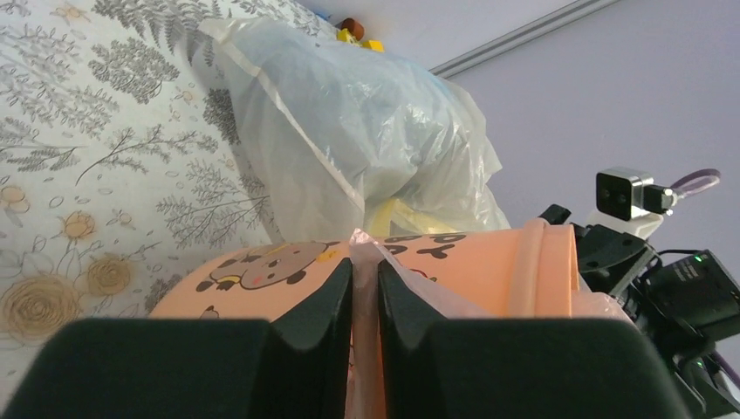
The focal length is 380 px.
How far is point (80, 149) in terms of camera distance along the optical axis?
0.27 meters

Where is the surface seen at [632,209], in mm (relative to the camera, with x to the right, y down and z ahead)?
(228, -3, 326)

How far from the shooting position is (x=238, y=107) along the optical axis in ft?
1.20

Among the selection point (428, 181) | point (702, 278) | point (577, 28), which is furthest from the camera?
point (577, 28)

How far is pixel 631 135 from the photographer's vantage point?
721 mm

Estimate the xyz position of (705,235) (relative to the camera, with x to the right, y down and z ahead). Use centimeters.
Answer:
(60.6, 3.9, 67.4)

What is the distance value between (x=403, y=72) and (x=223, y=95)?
18.9 cm

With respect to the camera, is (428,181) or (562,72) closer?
(428,181)

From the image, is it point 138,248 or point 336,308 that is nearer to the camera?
point 336,308

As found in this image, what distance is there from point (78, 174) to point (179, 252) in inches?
3.53

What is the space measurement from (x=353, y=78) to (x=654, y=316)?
0.36 meters

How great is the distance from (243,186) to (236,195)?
0.044 feet

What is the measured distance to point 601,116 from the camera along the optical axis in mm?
743

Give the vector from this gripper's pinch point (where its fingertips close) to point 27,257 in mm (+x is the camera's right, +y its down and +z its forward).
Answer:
(-209, 8, 78)

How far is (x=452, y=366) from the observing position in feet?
0.12

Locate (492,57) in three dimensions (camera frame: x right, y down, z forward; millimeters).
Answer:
(272, -352, 839)

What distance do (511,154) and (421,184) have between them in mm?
456

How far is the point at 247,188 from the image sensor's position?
15.15 inches

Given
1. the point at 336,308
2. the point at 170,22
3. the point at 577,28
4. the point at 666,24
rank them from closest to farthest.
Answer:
the point at 336,308 < the point at 170,22 < the point at 666,24 < the point at 577,28

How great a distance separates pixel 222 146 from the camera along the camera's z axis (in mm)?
371

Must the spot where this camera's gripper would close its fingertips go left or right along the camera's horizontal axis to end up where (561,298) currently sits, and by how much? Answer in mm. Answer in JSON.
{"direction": "right", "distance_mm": 70}

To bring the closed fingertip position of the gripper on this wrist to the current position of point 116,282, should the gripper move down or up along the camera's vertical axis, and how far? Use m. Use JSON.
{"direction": "down", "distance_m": 0.030}

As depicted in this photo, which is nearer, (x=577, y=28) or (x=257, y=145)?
(x=257, y=145)

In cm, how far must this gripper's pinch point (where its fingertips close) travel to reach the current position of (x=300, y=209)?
23.3

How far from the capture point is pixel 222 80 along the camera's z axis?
0.39 m

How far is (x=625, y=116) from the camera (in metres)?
0.72

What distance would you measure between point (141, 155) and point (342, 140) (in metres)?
0.17
